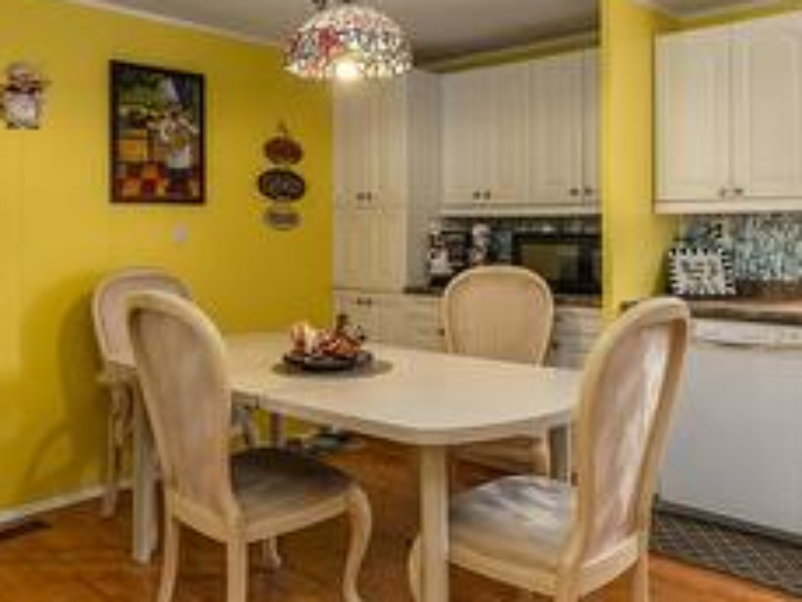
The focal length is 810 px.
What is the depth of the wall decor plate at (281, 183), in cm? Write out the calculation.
Edge pixels: (256, 185), (307, 185)
True size ≈ 28.0 cm
Size in pixels = 307 - 256 = 51 px
Distance from the camera = focal length · true size / size in pixels = 810 · 28.0 / 51 = 444.7 cm
